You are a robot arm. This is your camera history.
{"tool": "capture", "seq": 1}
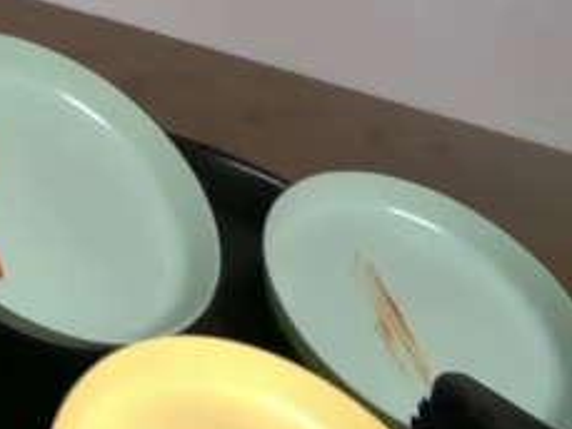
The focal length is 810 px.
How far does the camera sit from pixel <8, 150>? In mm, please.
375 mm.
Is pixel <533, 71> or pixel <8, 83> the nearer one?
Pixel <8, 83>.
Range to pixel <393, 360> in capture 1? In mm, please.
435 mm.
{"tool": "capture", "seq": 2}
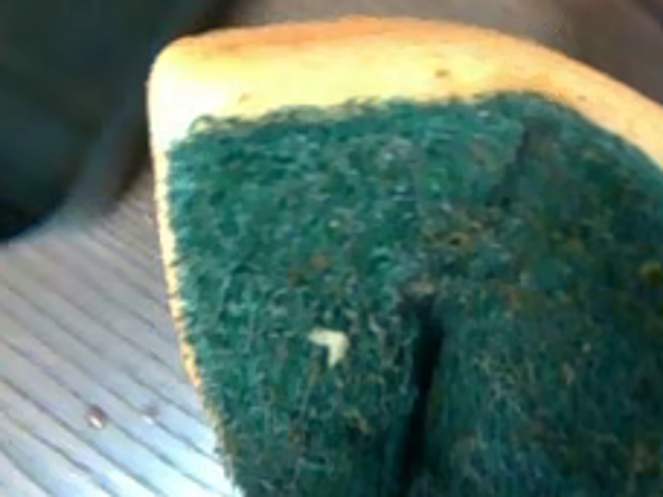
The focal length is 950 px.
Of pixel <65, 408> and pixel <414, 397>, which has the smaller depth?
Pixel <414, 397>.
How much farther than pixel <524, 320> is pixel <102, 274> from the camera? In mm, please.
181 mm.
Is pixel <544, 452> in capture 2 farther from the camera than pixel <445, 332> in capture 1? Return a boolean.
False
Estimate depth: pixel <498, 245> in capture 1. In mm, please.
524 mm.
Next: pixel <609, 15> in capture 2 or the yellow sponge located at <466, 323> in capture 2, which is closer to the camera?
The yellow sponge located at <466, 323> in capture 2.
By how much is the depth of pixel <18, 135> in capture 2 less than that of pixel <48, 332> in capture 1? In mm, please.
58 mm.
